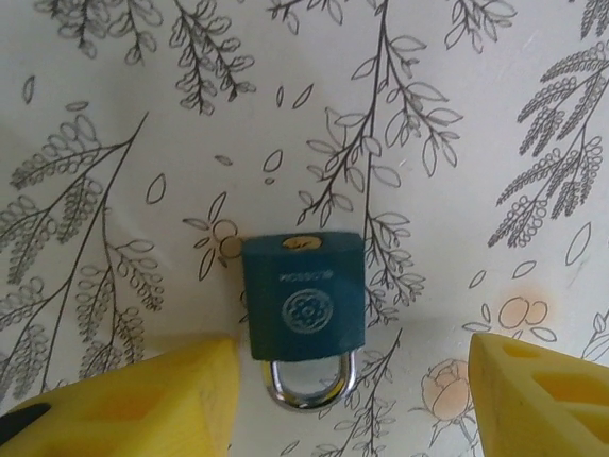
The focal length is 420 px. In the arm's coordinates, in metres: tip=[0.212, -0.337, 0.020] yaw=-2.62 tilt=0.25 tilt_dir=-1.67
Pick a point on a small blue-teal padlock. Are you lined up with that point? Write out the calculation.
Small blue-teal padlock: at (303, 278)
Spot straight below the gripper: (349, 348)
Gap right in the image ≈ -0.010 m
Gap up in the image ≈ 0.022 m
Image right, in the arm's axes = (cos(yaw), sin(yaw)) = (cos(-2.62), sin(-2.62)) = (-0.867, -0.498)
Image up, in the arm's axes = (-sin(yaw), cos(yaw)) = (0.498, -0.867)
Move = gap right * image right + gap up * image up = -0.010 * (-0.867, -0.498) + 0.022 * (0.498, -0.867) = (0.020, -0.014) m
Target = tip + move = (0.212, -0.337) + (0.020, -0.014) = (0.232, -0.351) m
Distance to move = sqrt(0.020^2 + (-0.014)^2) = 0.024 m
Lined up (within 0.02 m)? 0.024 >= 0.02, so no
